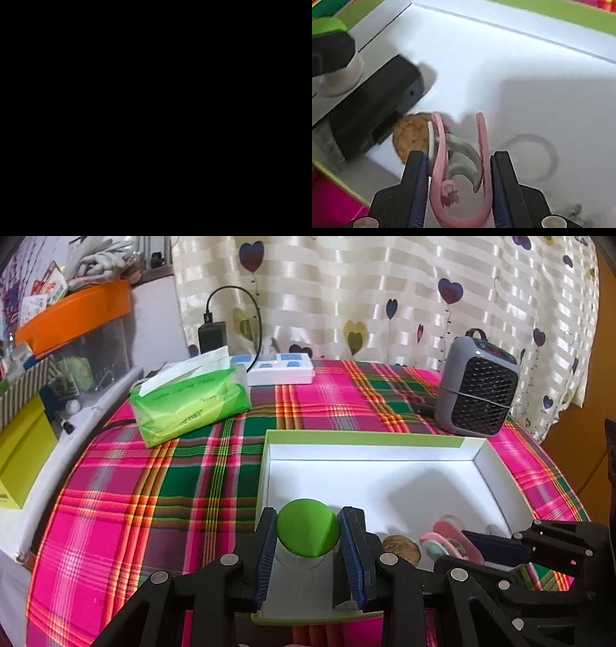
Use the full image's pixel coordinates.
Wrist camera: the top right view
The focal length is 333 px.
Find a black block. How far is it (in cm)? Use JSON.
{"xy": [371, 116], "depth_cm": 16.0}
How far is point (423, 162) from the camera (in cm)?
11.2
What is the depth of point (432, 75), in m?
0.204
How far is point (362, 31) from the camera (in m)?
0.226
